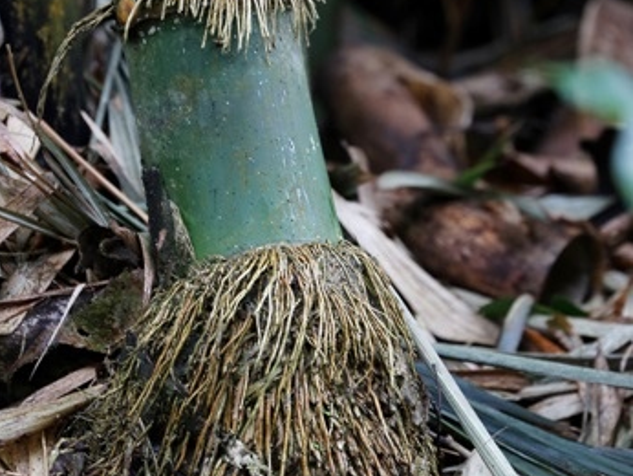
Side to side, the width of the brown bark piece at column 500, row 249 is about 7cm.
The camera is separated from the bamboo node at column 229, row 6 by 108cm.
